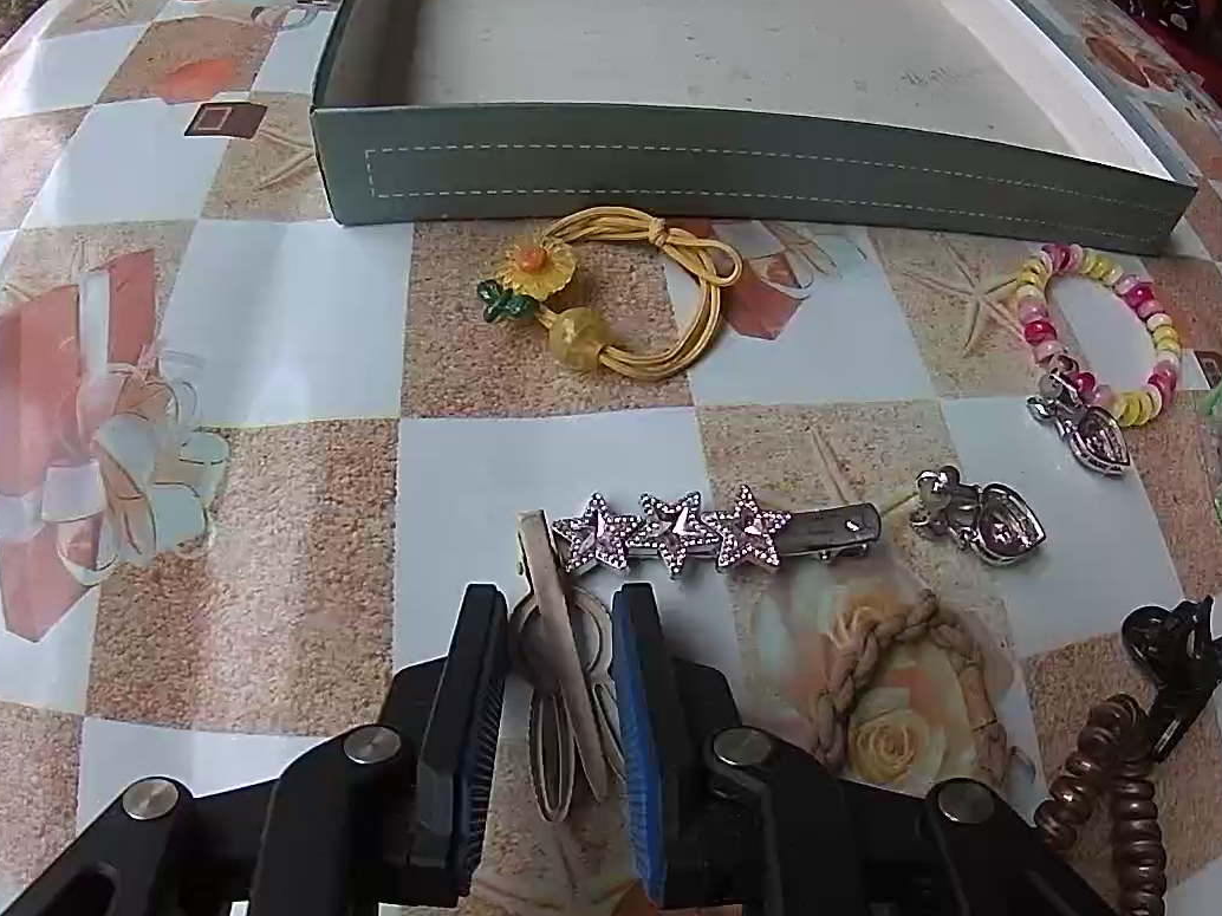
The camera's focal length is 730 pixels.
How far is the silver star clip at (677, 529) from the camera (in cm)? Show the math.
Physical size ≈ 1.5 cm
Edge pixels: (642, 507), (710, 550)
Apparent size = √((710 − 642)² + (550 − 507)²) = 80 px
Depth = focal length × physical size ÷ apparent size = 730 × 1.5 ÷ 80 = 13.7 cm
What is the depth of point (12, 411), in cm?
14.1
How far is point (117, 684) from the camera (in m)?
0.114
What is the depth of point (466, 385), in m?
0.157
